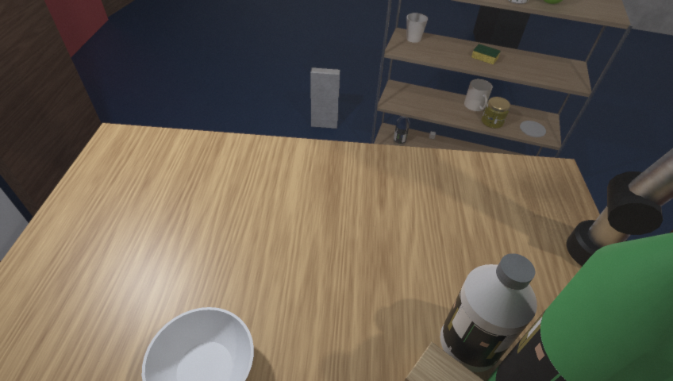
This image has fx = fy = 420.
(1) Camera-wise, the surface at (309, 313) or the surface at (521, 290), which is closer?
Solution: The surface at (521, 290).
(2) How much more remote from the camera is the surface at (376, 70) than the bottle at (490, 313)? Roughly is fine.
Solution: ~206 centimeters.
(3) Can you tell how far the surface at (236, 332) is from the camera? Roughly is fine.
Solution: ~47 centimeters.
(4) i need the depth for the surface at (485, 65)
Roughly is fine.
Solution: ~155 centimeters.
(5) What's the distance between the surface at (376, 70) and the surface at (661, 289)? Roughly is fine.
Solution: ~233 centimeters.
(6) Out of the surface at (661, 289) and the surface at (301, 355), which is closer in?
Solution: The surface at (661, 289).
